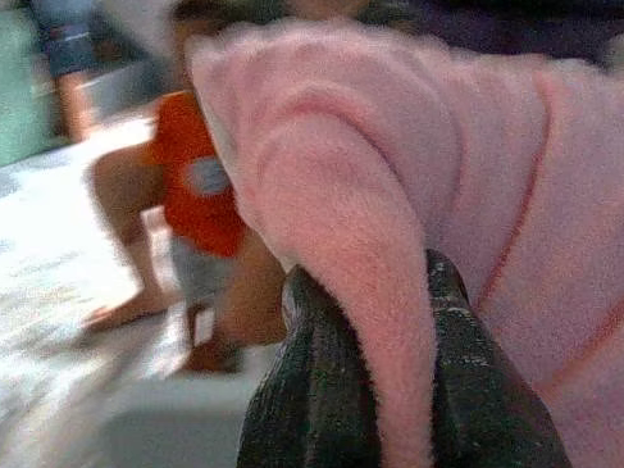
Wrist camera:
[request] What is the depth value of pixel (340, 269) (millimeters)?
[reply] 67 millimeters
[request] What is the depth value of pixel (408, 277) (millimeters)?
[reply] 64 millimeters
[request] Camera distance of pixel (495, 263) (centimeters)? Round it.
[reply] 10 centimeters
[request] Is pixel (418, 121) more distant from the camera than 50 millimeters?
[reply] Yes
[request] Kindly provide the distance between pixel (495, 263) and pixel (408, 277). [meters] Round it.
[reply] 0.04 meters
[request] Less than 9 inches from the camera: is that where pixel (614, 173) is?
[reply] Yes
